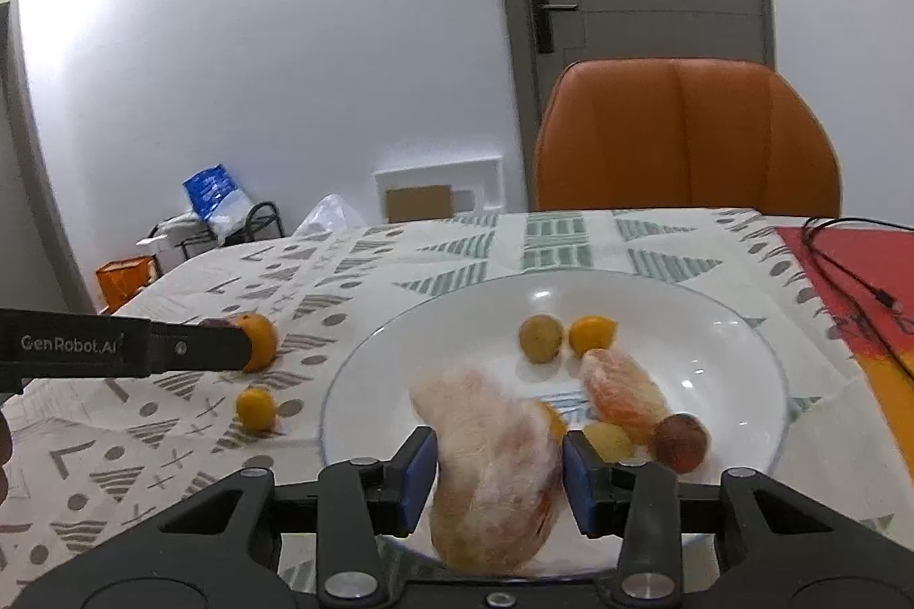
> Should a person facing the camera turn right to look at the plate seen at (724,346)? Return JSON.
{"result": "no"}
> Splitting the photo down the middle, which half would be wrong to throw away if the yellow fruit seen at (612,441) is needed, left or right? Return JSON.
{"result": "right"}
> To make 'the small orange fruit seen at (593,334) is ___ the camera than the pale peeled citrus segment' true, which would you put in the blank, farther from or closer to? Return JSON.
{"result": "farther from"}
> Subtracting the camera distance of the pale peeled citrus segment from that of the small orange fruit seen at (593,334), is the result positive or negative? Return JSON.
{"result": "positive"}
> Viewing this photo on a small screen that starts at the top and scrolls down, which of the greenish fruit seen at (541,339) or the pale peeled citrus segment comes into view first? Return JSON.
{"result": "the greenish fruit"}
